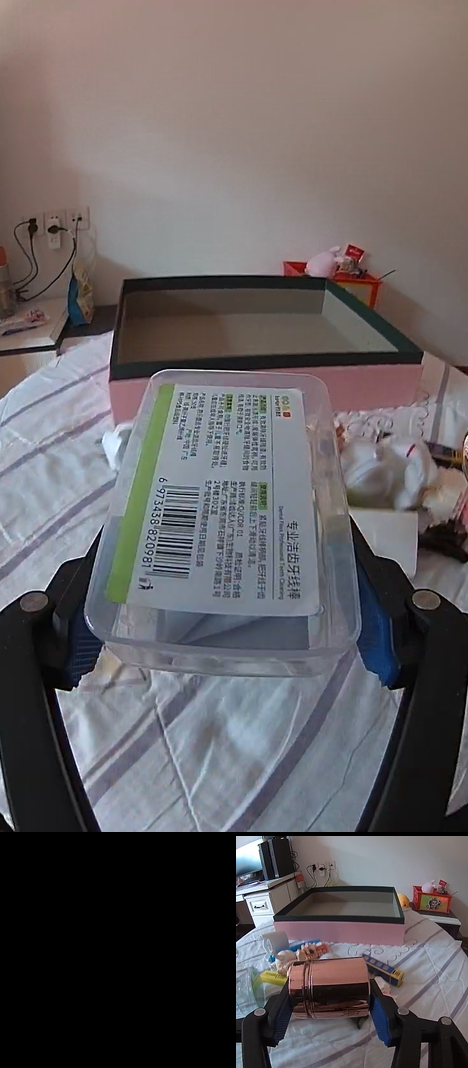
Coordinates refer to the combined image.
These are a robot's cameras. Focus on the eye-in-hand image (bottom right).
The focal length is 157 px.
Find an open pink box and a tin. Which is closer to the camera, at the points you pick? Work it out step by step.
Open pink box: at (341, 924), depth ≈ 28.8 cm
Tin: at (329, 989), depth ≈ 9.1 cm
Comparison: 9.1 < 28.8
Closer to the camera: tin
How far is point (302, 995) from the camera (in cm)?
9.1
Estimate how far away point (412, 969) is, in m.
0.217
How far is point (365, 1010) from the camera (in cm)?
9.3
